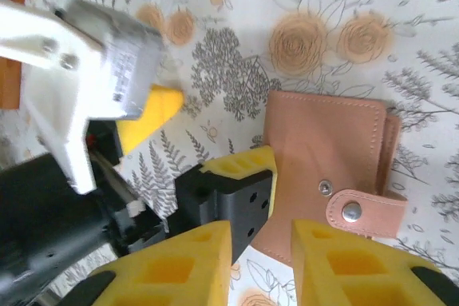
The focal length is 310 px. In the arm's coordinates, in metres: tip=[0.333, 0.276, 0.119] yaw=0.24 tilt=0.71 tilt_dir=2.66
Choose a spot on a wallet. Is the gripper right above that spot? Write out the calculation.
Wallet: at (323, 141)
Spot straight below the gripper: (351, 181)
Gap right in the image ≈ -0.016 m
Gap up in the image ≈ 0.022 m
Image right, in the arm's axes = (cos(yaw), sin(yaw)) = (cos(0.24), sin(0.24)) = (0.971, 0.238)
Image up, in the arm's axes = (-sin(yaw), cos(yaw)) = (-0.238, 0.971)
Move = gap right × image right + gap up × image up = -0.016 × (0.971, 0.238) + 0.022 × (-0.238, 0.971) = (-0.021, 0.018) m
Goal = tip + move = (0.333, 0.276) + (-0.021, 0.018) = (0.312, 0.294) m
Distance to move = √((-0.021)² + 0.018²) = 0.028 m
Lined up (within 0.02 m)? 0.028 ≥ 0.02, so no
